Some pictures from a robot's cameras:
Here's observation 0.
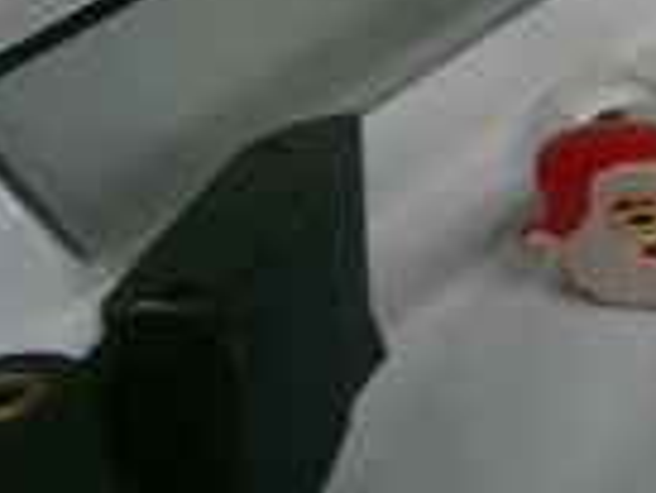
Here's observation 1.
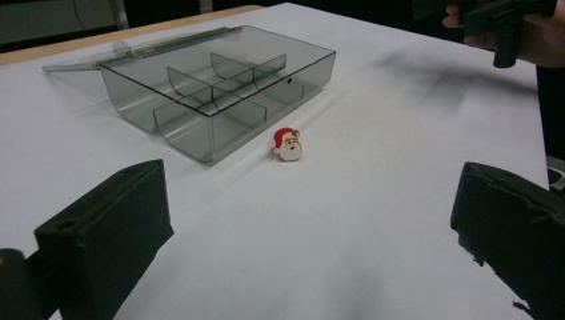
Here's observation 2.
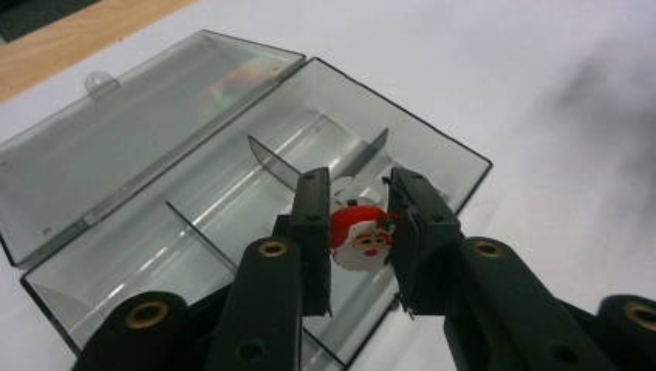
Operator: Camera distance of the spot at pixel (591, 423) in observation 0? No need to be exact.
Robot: 11 centimetres
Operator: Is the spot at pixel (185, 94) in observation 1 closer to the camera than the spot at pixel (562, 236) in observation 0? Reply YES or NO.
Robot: NO
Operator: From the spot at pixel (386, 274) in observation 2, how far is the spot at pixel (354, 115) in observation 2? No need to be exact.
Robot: 10 centimetres
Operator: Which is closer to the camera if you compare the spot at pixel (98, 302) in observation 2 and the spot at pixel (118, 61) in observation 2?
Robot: the spot at pixel (98, 302) in observation 2
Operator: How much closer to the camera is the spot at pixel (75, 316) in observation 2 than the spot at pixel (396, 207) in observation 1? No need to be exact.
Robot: 5 centimetres
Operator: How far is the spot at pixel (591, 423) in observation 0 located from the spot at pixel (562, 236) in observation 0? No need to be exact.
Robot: 2 centimetres
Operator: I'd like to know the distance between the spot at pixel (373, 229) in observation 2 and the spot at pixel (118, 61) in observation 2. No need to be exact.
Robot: 28 centimetres
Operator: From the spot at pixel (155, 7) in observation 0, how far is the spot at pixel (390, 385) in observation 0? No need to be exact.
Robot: 5 centimetres
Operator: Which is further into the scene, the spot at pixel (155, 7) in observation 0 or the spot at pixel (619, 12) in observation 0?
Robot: the spot at pixel (619, 12) in observation 0
